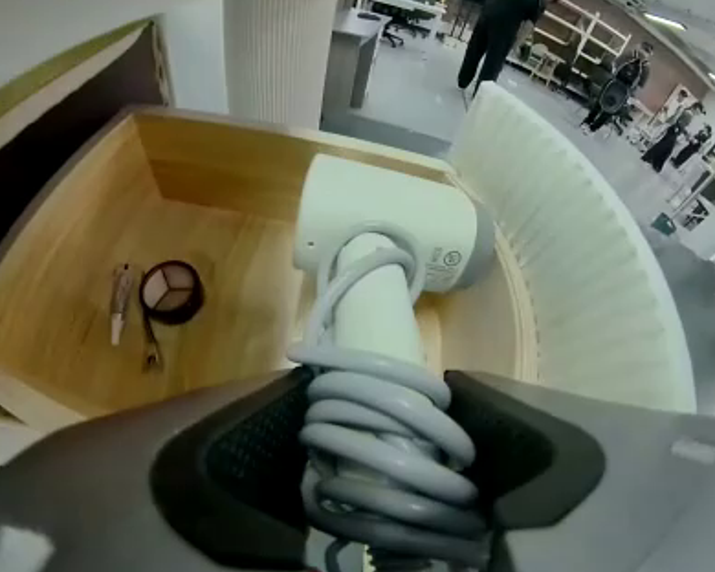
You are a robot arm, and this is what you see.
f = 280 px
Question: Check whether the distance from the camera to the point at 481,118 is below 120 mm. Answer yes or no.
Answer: no

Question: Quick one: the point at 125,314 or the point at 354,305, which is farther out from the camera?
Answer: the point at 125,314

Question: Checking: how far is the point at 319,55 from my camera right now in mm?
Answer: 565 mm

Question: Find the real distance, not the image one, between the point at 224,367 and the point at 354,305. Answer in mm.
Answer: 151 mm

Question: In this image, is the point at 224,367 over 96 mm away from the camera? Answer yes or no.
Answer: yes

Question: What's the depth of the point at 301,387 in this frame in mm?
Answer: 84 mm

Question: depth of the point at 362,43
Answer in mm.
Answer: 1101 mm

